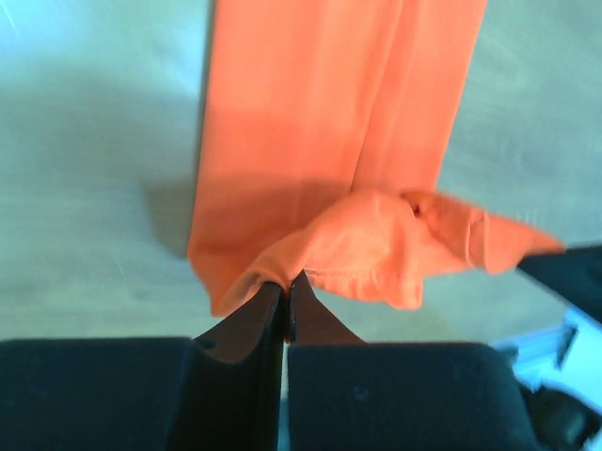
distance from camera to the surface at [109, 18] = 16.9 cm.
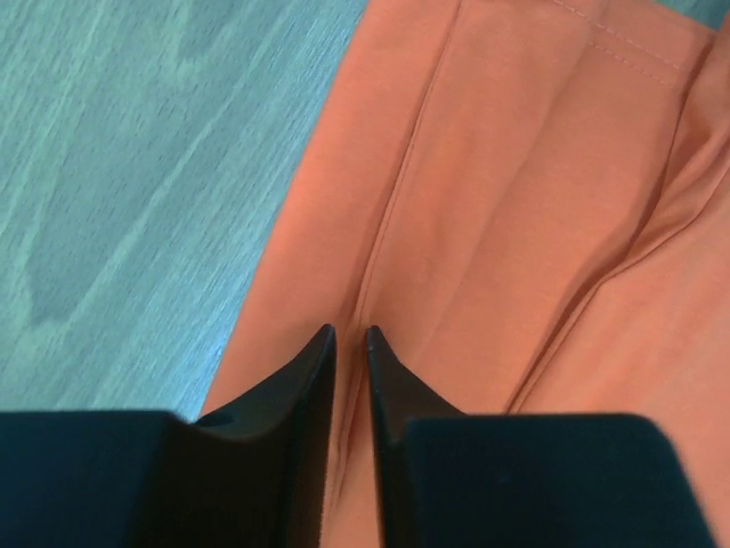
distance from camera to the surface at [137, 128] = 15.1 cm.
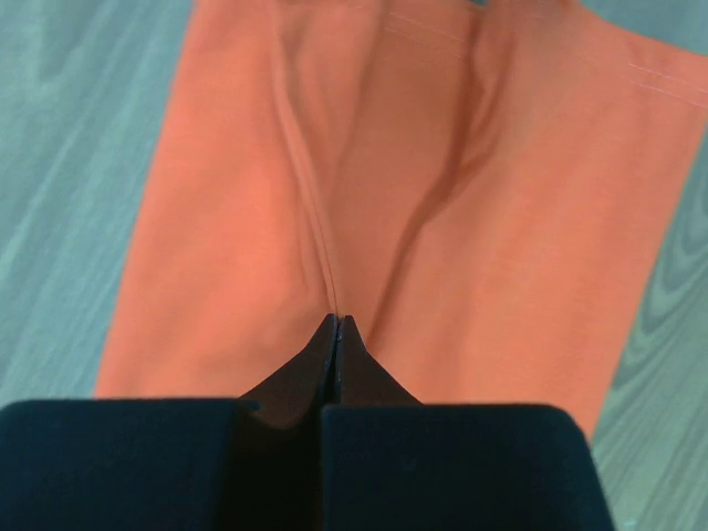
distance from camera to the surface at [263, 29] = 16.9 cm.
